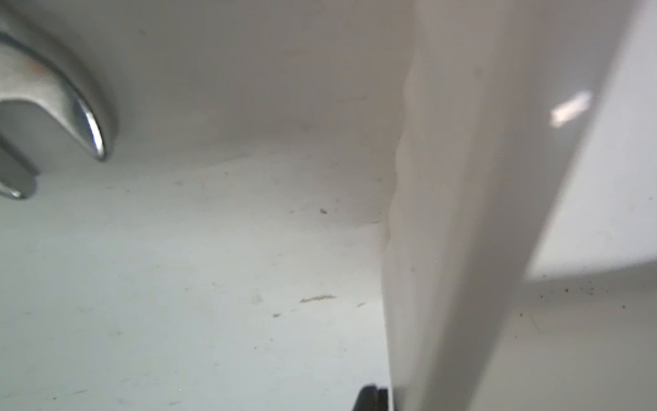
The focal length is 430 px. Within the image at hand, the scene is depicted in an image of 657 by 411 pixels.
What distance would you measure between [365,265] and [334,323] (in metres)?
0.027

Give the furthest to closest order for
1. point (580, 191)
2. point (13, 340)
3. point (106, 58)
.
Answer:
point (13, 340)
point (580, 191)
point (106, 58)

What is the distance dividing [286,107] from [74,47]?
0.038 meters

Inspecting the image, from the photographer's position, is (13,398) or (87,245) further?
(13,398)

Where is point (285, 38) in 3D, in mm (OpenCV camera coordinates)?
(-8, -31, 84)

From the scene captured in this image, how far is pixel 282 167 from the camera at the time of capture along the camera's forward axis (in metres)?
0.104

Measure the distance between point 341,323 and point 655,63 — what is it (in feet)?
0.368

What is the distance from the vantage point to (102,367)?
146 mm

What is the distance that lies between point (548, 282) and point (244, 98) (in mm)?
108

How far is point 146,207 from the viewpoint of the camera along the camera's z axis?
10.9 cm

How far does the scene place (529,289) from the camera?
0.134 metres

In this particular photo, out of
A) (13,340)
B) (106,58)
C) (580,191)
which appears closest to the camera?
(106,58)

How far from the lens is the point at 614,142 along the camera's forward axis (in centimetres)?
9.6

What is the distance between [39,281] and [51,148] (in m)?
0.039

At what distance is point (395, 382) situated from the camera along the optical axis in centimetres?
11.5

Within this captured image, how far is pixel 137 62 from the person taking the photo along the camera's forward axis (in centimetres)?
8.7

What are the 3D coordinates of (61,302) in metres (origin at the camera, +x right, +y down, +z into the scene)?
(-0.066, 0.022, 0.127)

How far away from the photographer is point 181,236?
0.379 ft

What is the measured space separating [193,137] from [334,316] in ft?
0.231

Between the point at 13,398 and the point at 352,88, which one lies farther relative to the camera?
the point at 13,398

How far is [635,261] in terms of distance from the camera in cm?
12.6

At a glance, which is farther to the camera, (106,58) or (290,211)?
(290,211)

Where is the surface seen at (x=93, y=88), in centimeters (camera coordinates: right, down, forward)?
(-4.4, -2.1, 9.0)
